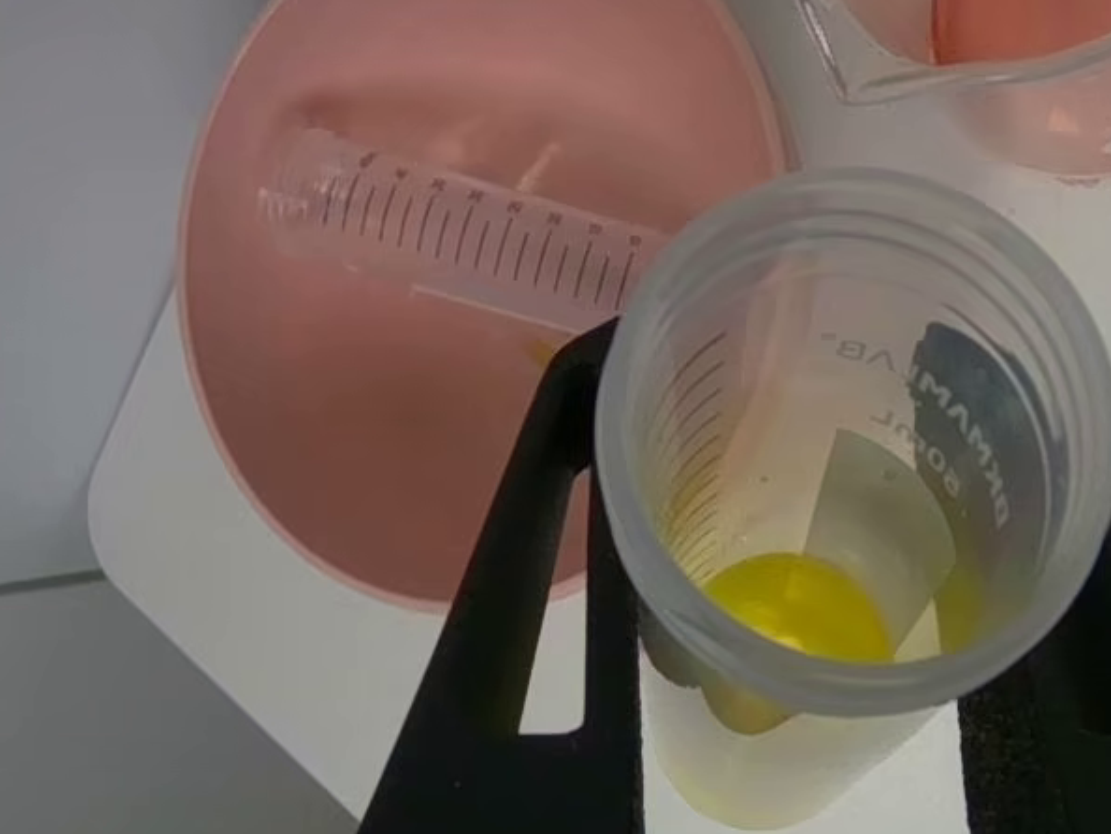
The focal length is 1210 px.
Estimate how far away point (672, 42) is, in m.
0.265
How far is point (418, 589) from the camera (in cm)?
25.5
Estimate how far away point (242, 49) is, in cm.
27.0
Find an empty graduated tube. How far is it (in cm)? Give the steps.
Pixel: (464, 232)
Endpoints: (437, 296), (473, 180)
Size in the image = sqrt((473 - 437)^2 + (296 - 180)^2) = 121 px
Actual size ≈ 2.8 cm
Depth = focal length * actual size / size in the image = 1210 * 2.8 / 121 = 28.0 cm
